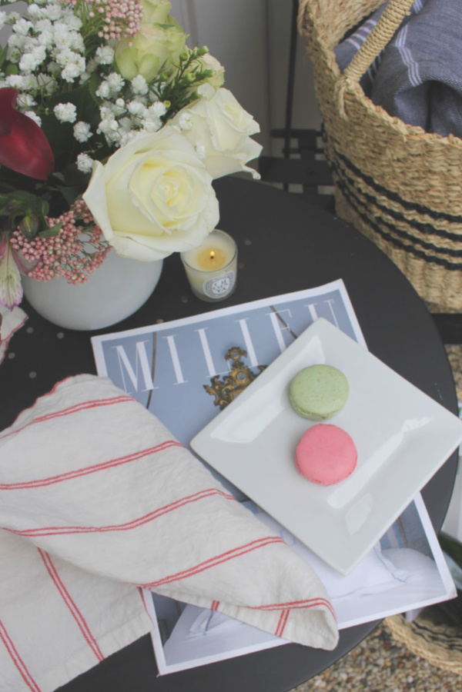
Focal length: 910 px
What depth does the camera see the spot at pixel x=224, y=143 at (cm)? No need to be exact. Estimated at 56 centimetres.
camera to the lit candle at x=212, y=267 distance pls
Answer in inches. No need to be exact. Its depth is about 28 inches.
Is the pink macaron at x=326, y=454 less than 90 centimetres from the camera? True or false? true
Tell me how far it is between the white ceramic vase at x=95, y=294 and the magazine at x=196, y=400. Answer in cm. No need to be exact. Roughly 12 centimetres.
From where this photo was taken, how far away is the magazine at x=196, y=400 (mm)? 703 millimetres from the camera.
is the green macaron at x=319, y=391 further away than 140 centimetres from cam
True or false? false
